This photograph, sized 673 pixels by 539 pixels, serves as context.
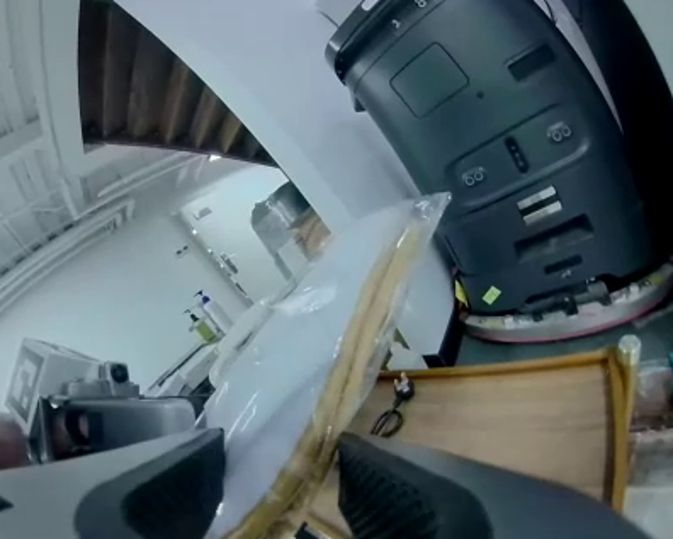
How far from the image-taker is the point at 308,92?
0.84 metres

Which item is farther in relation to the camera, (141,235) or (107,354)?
(141,235)

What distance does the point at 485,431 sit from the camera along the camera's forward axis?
269 millimetres

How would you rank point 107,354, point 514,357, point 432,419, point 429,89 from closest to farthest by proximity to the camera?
point 432,419
point 429,89
point 514,357
point 107,354

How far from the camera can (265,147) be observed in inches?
28.83

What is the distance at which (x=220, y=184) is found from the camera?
3710mm

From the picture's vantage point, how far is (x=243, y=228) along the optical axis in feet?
12.18

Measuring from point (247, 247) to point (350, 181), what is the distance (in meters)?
3.15

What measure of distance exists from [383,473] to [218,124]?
2702 millimetres

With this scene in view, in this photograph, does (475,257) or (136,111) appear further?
(136,111)

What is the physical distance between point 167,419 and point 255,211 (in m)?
2.17

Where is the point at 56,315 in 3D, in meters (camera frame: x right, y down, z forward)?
(-3.123, 0.394, 1.847)

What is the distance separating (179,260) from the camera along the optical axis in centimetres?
299.4

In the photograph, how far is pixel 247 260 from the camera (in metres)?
3.58

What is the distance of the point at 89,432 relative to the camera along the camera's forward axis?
91 mm

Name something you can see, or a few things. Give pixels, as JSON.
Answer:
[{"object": "slippers", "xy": [323, 361]}]

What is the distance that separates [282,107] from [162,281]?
9.659 feet

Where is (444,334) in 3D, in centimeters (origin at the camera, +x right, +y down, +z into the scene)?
(39.7, 22.3, 90.6)
